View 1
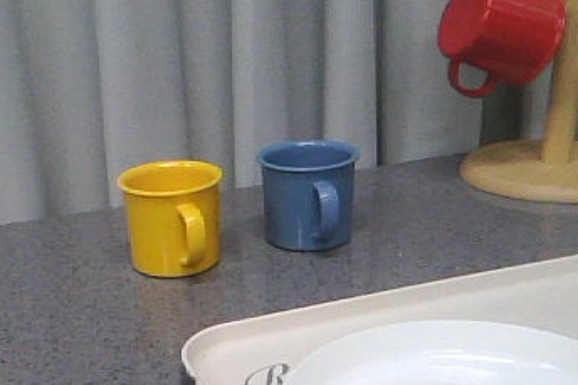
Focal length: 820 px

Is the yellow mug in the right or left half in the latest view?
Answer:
left
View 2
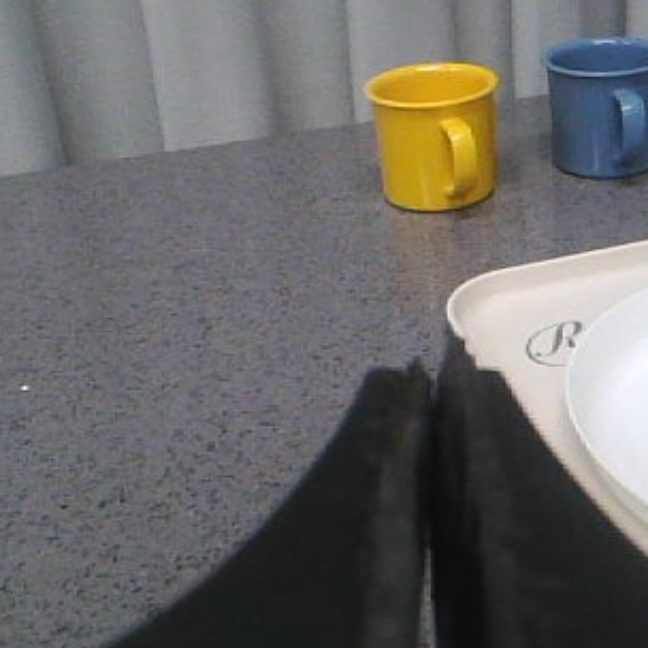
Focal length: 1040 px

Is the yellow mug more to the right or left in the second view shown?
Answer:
right
